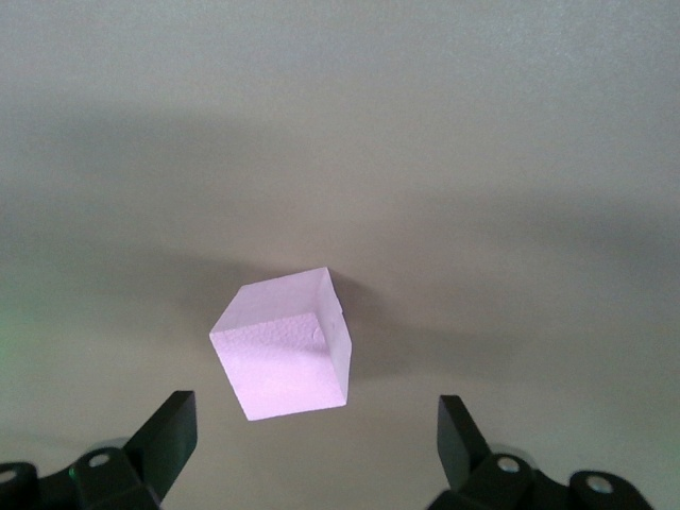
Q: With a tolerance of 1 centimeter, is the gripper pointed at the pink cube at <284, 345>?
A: no
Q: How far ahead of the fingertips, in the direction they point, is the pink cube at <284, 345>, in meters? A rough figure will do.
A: 0.05 meters forward.
